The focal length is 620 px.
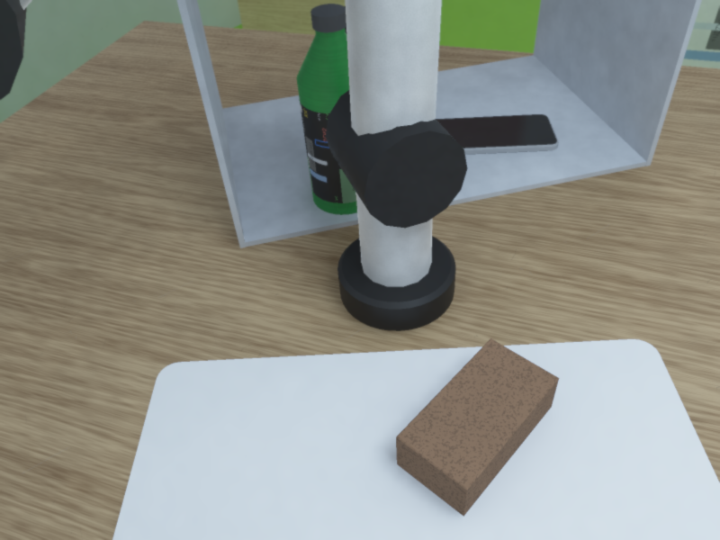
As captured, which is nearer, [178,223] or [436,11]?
[436,11]

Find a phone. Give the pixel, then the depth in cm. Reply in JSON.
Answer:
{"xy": [502, 133], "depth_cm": 71.6}

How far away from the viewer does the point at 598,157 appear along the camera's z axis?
2.244 feet

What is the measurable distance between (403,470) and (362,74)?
26.8 cm

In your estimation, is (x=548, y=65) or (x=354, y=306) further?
(x=548, y=65)

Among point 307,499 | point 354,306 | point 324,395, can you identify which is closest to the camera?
point 307,499

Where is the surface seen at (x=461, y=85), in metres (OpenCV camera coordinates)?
(0.134, -0.243, 0.822)

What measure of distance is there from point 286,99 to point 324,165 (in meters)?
0.26

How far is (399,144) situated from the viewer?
15.97 inches

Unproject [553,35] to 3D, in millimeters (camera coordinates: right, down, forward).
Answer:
(252, -305, 809)

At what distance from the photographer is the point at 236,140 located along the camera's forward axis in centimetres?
75.5

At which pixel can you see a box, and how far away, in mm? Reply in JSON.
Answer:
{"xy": [475, 425], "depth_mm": 412}

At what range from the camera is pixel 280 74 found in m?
0.89

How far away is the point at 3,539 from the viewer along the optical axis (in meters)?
0.42

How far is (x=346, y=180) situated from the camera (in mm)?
608

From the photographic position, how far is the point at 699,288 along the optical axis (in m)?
0.54

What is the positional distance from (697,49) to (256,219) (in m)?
1.14

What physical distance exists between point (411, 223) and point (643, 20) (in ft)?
1.23

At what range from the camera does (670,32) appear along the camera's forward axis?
1.954 feet
